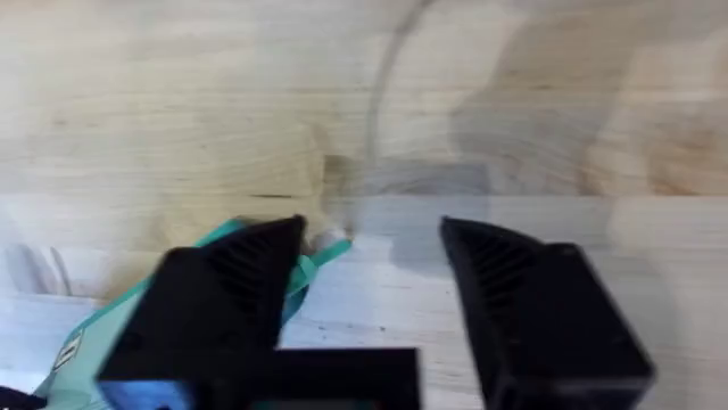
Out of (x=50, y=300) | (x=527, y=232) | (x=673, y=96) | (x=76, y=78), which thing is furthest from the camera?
(x=50, y=300)

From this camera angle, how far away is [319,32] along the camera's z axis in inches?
9.43

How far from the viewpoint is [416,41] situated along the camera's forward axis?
0.742ft

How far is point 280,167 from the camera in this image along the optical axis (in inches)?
10.68

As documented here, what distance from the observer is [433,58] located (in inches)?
8.90

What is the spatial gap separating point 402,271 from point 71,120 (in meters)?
0.268

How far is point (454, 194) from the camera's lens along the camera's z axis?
244 mm

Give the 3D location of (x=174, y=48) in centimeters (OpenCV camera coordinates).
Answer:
(-12.5, -9.8, 26.9)

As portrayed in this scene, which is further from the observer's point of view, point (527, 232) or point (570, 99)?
point (527, 232)

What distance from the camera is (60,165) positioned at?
1.065 feet

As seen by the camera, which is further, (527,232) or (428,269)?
(428,269)

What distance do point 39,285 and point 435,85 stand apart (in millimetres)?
386

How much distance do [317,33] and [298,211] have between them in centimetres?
11.1

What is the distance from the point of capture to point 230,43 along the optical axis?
0.257m

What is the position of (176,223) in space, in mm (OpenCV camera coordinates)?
(-142, 18, 308)

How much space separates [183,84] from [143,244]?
0.431 feet

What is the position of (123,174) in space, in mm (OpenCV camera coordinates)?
(-183, -18, 310)

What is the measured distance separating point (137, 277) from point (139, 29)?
7.42 inches

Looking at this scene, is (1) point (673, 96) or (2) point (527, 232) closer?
(1) point (673, 96)

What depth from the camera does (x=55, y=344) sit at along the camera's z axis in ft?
1.273

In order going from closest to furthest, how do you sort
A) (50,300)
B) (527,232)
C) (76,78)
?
(527,232) < (76,78) < (50,300)

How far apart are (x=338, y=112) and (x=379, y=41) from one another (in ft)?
0.153

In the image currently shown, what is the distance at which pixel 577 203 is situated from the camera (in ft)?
0.740
